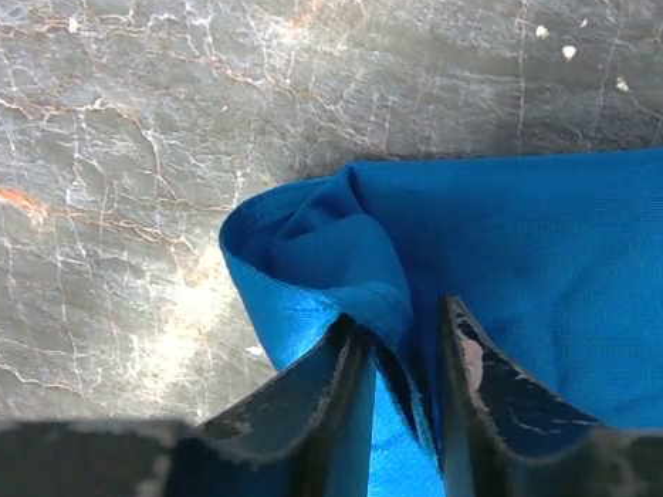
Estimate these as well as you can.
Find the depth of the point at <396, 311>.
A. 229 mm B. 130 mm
B. 130 mm
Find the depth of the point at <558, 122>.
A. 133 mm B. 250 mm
A. 133 mm
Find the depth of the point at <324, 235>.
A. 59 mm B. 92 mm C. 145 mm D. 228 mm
C. 145 mm
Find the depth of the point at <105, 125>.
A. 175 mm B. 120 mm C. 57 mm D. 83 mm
A. 175 mm
